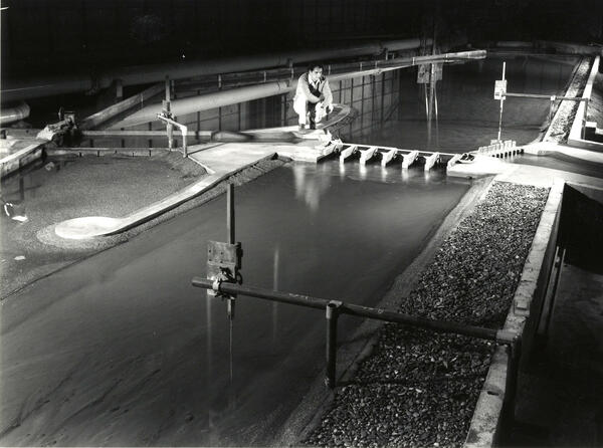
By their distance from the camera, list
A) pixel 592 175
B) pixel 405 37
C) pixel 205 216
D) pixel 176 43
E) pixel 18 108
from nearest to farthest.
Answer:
pixel 205 216 → pixel 592 175 → pixel 18 108 → pixel 176 43 → pixel 405 37

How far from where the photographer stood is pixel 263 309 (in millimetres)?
9625

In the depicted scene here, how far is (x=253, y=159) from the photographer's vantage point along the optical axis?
17562 millimetres

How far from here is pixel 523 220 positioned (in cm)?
1323

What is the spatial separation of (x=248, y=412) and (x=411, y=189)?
976 cm

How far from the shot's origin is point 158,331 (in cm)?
896

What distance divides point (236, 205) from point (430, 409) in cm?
804

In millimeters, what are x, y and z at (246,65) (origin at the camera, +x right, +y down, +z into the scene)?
(-2547, -7359, 32969)

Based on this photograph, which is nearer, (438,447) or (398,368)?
(438,447)

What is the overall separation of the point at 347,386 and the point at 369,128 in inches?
840

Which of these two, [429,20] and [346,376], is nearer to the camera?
[346,376]

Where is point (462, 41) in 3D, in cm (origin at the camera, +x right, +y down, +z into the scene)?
(1564, -1769, 6875)

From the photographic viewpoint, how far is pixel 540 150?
773 inches

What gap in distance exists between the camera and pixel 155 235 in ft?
40.6

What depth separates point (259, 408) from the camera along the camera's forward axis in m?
7.35

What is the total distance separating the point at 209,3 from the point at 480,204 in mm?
25669

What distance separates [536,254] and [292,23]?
3537cm

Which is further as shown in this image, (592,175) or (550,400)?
(592,175)

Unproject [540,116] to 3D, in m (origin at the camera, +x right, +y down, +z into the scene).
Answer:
(11.00, -4.98, 32.69)

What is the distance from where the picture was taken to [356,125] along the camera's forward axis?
1108 inches

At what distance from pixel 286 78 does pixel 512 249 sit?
69.3 ft

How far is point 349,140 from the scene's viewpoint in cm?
2462

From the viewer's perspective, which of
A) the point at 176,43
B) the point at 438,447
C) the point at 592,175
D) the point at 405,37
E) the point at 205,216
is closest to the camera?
the point at 438,447
